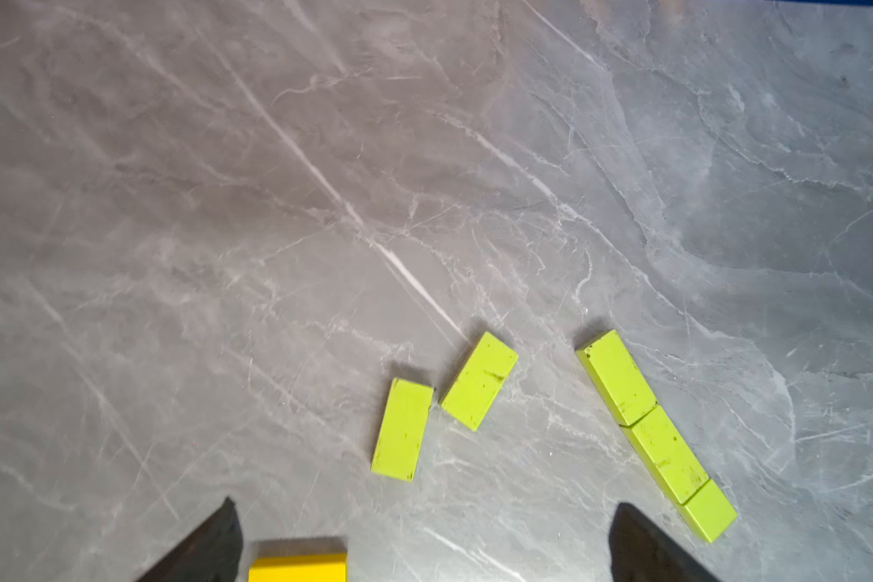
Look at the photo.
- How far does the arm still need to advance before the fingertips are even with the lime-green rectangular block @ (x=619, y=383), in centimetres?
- around 16.2 cm
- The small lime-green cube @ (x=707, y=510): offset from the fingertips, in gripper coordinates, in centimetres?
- 19.7 cm right / 15.1 cm down / 11.7 cm forward
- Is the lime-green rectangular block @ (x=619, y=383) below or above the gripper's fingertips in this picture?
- above
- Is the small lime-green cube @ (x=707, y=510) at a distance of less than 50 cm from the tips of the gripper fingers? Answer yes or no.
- yes
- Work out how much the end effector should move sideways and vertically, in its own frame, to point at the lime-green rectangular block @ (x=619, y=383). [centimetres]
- 13.9 cm right / 8.1 cm down
